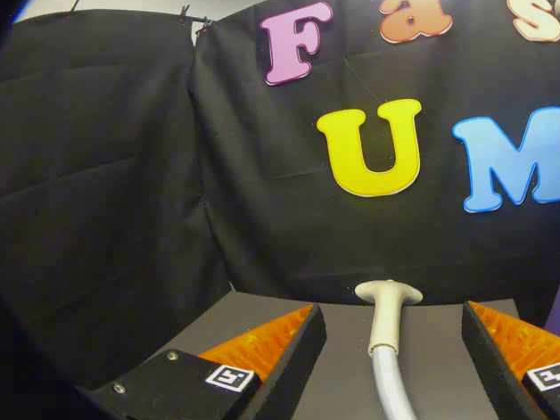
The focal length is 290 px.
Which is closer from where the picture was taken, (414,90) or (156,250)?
(414,90)

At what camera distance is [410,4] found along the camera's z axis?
1.987ft

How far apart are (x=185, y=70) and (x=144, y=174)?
0.485 metres

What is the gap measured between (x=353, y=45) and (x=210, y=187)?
2.322 feet

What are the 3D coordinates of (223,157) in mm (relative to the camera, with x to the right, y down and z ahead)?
(-196, -190, 952)

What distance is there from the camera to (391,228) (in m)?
0.788

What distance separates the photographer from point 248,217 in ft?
3.203

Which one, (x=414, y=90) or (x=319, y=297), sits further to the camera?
(x=319, y=297)

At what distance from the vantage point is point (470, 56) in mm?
562

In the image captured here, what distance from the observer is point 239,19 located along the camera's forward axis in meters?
0.902

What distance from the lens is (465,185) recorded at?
65.8 cm

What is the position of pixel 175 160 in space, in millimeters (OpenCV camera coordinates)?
(-375, -179, 958)

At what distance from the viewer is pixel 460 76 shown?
1.944 feet

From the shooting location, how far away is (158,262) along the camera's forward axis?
2.930 ft

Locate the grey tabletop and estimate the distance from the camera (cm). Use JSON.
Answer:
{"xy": [349, 387], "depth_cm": 27.2}

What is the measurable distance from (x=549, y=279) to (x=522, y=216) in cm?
27.4

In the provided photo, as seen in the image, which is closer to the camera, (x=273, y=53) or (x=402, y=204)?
(x=402, y=204)

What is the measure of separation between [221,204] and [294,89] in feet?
1.627

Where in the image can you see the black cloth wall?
[108, 164]
